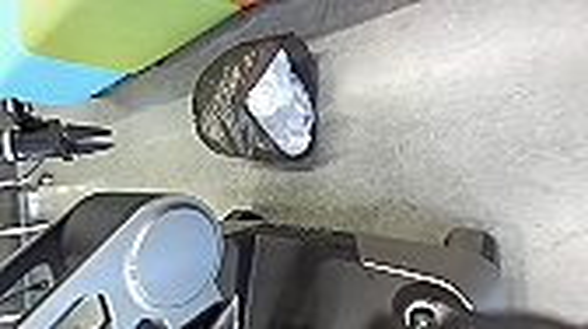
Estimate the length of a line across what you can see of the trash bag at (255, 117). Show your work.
Physical span ~ 27.2 cm
Edges: (255, 43), (255, 159)
Apparent span = 159 - 43 = 116 px
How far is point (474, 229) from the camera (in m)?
0.622
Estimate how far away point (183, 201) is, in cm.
36.1
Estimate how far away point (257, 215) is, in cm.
91.6
